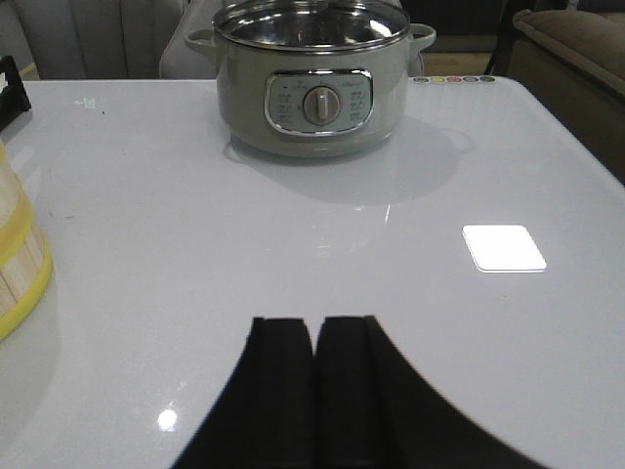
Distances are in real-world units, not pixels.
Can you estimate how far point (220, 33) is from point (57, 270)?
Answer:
About 30.5 cm
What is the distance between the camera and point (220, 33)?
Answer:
About 54.4 cm
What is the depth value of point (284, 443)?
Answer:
About 7.7 cm
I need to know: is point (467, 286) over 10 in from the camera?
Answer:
Yep
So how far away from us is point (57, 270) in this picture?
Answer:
About 44.1 cm
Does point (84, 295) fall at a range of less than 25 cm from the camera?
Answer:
Nope
